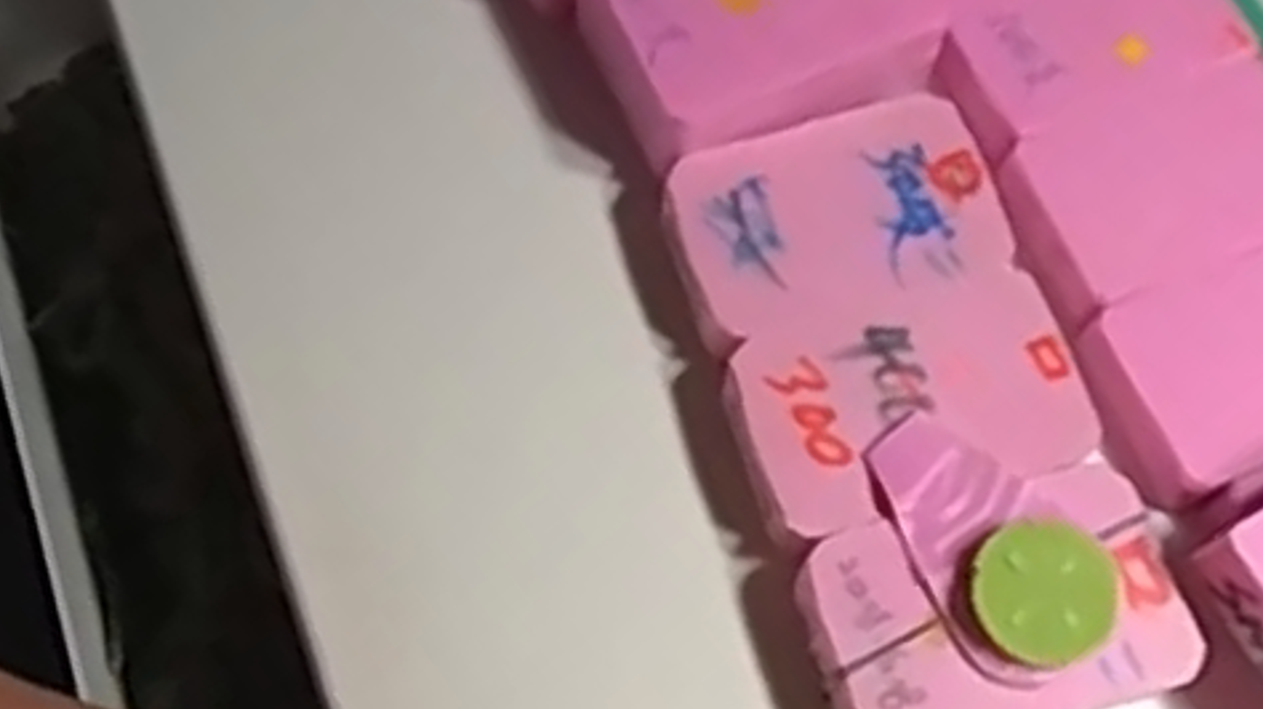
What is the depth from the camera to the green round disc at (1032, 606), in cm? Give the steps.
Edge pixels: (962, 595), (1122, 595)
Actual span across the line of sight ≈ 3.1 cm
Span in the image = 1122 − 962 = 160 px
Focal length ≈ 1540 px
Depth = focal length × actual span / span in the image = 1540 × 3.1 / 160 = 29.8 cm
